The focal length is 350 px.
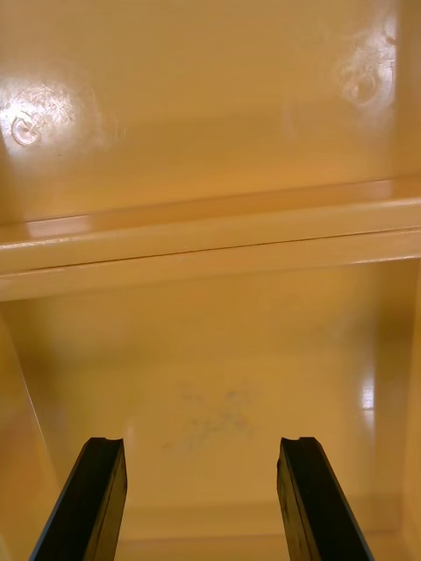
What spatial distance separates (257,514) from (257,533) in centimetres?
2.2

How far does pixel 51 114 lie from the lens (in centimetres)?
21.6

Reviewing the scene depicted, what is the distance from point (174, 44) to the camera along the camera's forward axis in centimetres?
20.2

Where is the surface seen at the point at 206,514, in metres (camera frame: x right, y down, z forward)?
(0.003, 0.211, 0.309)

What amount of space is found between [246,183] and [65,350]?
0.597 ft

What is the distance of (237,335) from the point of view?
25.7 cm

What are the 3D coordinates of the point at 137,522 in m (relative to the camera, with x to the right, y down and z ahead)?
(-0.061, 0.224, 0.316)

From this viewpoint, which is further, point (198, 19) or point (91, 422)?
point (91, 422)

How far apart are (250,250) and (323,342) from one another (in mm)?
123

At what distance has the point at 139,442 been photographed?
0.288 meters

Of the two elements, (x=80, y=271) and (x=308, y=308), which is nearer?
(x=80, y=271)

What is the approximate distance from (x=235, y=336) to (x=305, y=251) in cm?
10.6

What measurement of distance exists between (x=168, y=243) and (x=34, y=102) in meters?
0.135

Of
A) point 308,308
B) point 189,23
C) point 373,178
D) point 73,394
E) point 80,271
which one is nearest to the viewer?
point 80,271

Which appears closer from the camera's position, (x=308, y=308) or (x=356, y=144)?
(x=356, y=144)

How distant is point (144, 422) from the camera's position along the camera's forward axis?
0.925 feet

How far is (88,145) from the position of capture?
0.221 meters

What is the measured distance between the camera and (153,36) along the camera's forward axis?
202mm

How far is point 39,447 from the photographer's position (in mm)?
287

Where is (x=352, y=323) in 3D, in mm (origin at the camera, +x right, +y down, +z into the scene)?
(109, 32, 251)

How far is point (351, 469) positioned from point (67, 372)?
249 mm

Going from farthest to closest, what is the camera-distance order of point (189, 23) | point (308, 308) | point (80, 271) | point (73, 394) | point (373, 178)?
point (73, 394)
point (308, 308)
point (373, 178)
point (189, 23)
point (80, 271)

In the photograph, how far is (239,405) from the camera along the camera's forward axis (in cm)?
27.4
